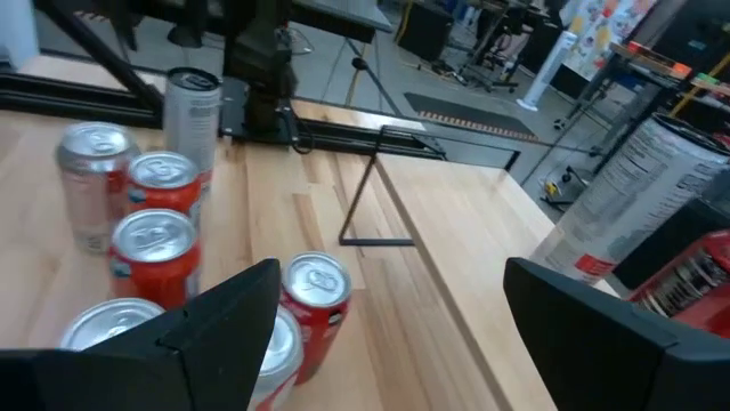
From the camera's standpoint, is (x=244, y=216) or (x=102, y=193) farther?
(x=244, y=216)

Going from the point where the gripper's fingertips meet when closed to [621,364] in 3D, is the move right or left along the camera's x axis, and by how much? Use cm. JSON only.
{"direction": "right", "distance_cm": 3.6}

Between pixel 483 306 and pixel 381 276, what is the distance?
203 millimetres

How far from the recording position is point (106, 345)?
6.0cm

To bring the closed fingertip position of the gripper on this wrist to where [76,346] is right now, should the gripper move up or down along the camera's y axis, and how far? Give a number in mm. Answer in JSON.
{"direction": "down", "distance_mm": 57}

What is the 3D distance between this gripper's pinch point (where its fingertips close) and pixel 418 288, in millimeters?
392

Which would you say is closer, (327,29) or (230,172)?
(230,172)

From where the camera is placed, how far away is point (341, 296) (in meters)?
0.287

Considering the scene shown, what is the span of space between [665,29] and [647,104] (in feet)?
1.628

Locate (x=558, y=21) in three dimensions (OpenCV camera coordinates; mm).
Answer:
(2323, -2190, 4323)

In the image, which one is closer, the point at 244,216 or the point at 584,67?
the point at 244,216

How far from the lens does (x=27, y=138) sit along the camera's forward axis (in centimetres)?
46.4

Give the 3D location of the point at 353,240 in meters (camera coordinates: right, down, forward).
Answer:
(-0.012, 0.046, 0.511)

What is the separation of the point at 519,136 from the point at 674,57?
127.7cm

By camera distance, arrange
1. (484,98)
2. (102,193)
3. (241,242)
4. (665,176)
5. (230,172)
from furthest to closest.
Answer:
(484,98)
(230,172)
(241,242)
(102,193)
(665,176)

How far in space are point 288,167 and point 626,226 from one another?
461 mm

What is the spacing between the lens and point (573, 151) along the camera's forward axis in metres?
3.511

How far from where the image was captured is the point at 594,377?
72 millimetres

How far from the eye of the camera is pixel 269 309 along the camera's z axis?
0.318 feet

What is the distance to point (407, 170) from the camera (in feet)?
1.371

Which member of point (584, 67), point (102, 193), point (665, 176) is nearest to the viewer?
point (665, 176)

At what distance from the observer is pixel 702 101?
2184 mm

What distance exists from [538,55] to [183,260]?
5.089m

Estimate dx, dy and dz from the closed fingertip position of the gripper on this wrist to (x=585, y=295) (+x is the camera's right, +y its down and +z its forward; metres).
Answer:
(0.037, 0.000, -0.031)

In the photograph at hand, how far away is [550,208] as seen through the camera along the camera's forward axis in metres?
2.598

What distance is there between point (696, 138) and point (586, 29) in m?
5.418

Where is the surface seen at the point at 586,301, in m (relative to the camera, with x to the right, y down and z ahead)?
(0.046, 0.019, 0.075)
